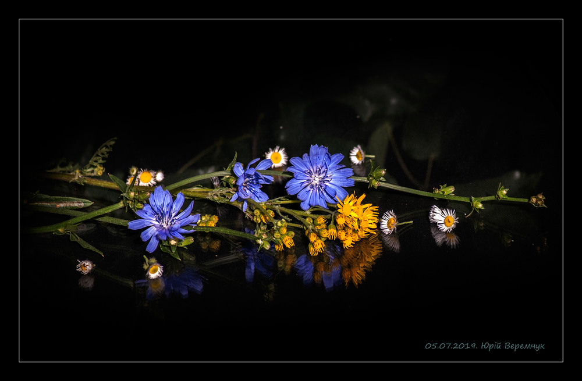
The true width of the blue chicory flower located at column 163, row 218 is 32 millimeters.
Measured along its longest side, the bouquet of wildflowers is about 267 millimeters.
